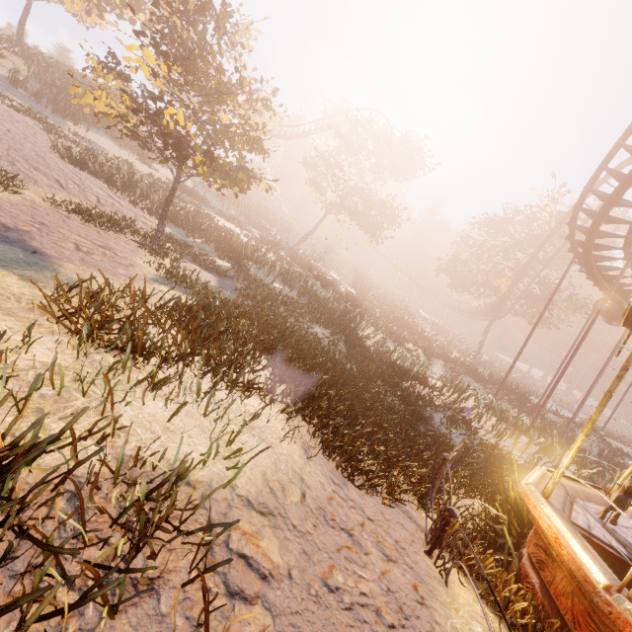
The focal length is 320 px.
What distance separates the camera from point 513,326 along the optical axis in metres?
76.4

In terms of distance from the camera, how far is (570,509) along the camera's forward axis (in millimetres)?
5531

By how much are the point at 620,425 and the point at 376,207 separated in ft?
294

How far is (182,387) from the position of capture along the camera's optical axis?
360 cm

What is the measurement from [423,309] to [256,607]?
71098mm

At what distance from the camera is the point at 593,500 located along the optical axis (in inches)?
257

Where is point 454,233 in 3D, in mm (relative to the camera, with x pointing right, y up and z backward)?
(30460, 18103, -69375)

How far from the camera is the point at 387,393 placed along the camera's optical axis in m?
10.5

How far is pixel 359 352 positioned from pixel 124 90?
1198 cm

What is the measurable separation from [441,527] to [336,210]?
31.2 meters

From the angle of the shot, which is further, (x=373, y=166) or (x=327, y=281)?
(x=373, y=166)

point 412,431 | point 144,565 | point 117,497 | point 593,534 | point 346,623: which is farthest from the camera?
point 412,431

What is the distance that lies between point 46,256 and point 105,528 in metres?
5.40

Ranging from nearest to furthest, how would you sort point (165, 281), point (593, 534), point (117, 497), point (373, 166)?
1. point (117, 497)
2. point (593, 534)
3. point (165, 281)
4. point (373, 166)

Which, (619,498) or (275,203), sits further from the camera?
(275,203)

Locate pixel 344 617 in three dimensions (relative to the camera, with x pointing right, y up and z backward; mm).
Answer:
(204, -2189, -2293)

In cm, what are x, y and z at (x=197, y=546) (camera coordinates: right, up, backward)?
(-80, -155, -213)

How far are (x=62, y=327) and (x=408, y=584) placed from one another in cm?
451

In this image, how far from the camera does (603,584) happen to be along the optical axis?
129 inches

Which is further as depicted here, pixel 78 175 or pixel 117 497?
pixel 78 175

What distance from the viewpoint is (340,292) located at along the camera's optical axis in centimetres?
2745

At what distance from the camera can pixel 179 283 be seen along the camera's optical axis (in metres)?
7.80

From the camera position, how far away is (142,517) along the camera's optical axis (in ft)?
6.11
